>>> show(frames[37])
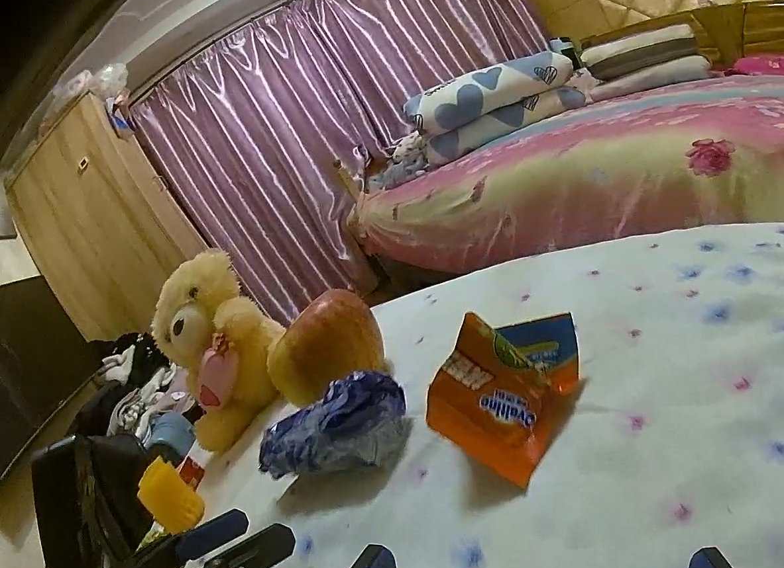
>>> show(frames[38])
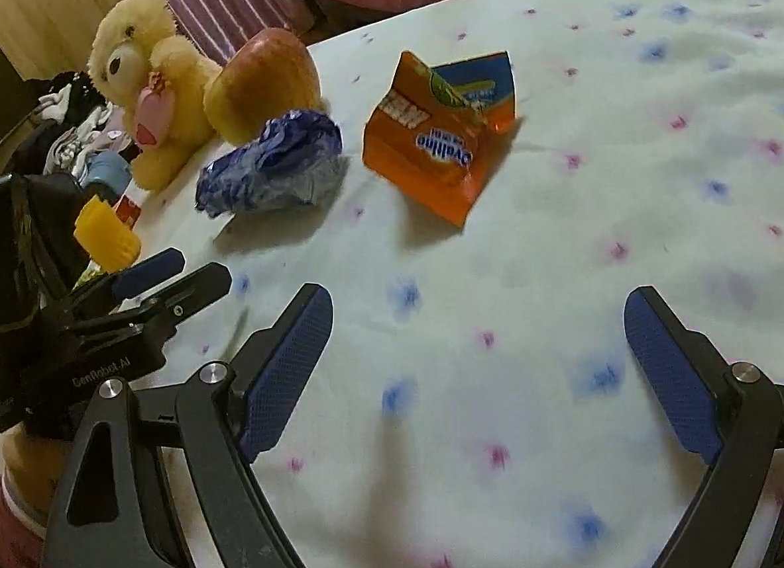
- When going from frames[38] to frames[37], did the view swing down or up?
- Up.
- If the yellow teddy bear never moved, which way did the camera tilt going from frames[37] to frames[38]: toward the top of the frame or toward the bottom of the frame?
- Toward the bottom of the frame.
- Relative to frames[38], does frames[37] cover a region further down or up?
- Up.
